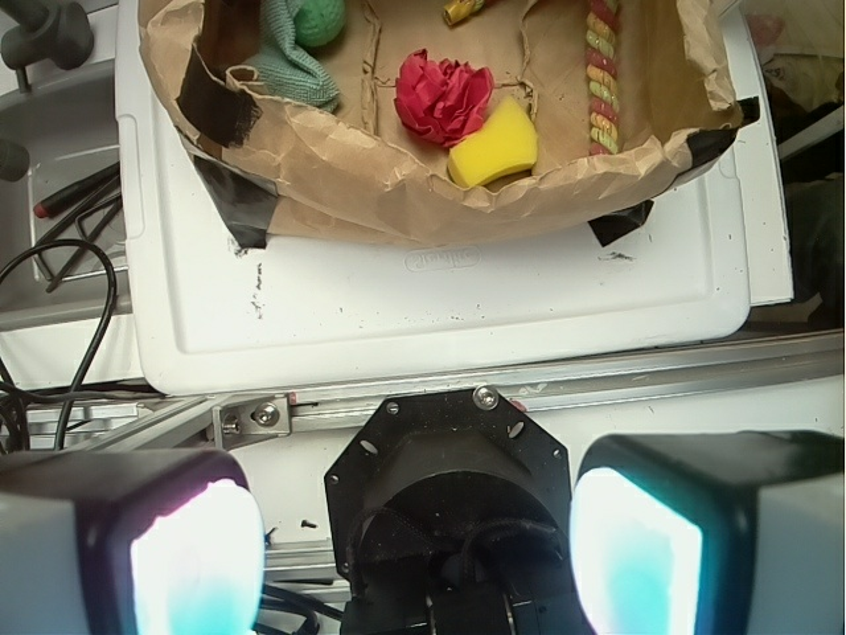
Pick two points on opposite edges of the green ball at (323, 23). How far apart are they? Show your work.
Real size ≈ 3.0 cm
Endpoints: (295, 23), (343, 23)
Apparent size = 343 - 295 = 48 px
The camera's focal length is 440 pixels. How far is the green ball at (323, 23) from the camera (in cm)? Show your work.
Distance = focal length * real size / apparent size = 440 * 3.0 / 48 = 27.5 cm
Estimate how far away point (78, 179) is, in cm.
31.5
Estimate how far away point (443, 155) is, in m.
0.284
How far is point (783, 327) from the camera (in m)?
0.293
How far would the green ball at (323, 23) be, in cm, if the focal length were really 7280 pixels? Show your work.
Distance = focal length * real size / apparent size = 7280 * 3.0 / 48 = 455.0 cm
